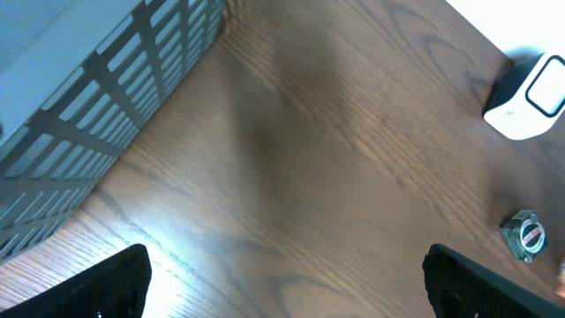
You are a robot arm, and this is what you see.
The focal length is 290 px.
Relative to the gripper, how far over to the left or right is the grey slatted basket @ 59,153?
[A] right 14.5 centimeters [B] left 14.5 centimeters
[B] left 14.5 centimeters
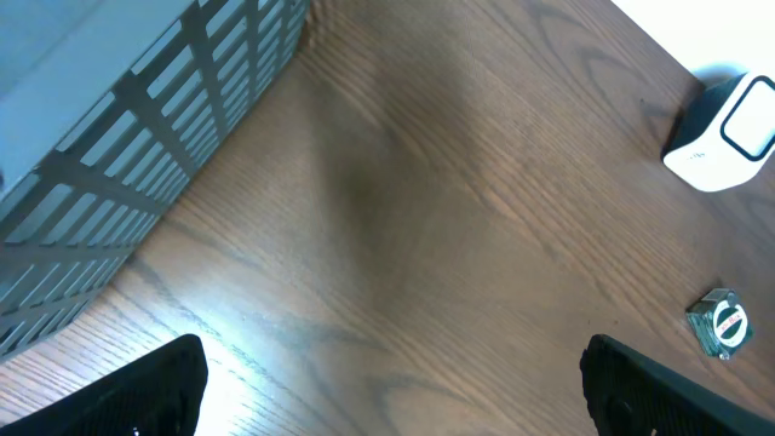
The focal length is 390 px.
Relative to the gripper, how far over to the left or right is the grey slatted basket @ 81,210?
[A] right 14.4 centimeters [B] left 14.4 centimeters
[B] left 14.4 centimeters
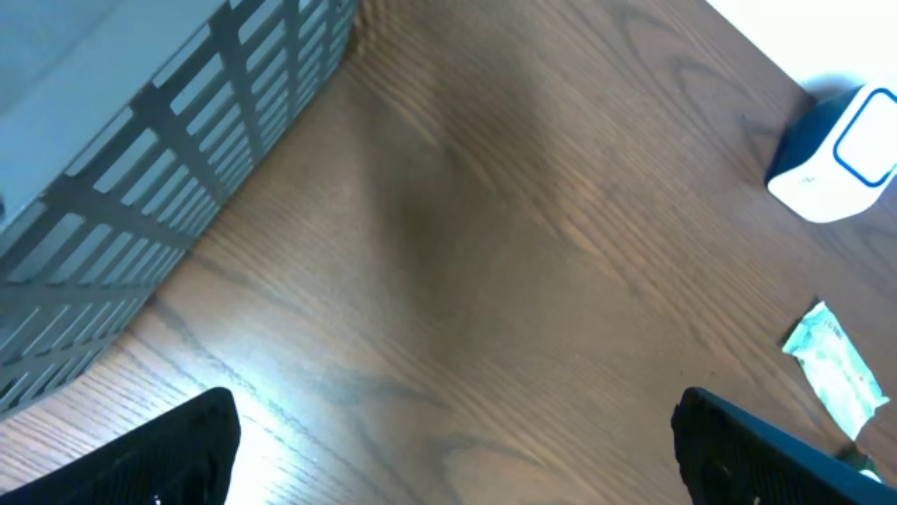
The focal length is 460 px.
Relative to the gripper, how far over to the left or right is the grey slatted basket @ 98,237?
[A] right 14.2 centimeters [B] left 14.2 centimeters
[B] left 14.2 centimeters
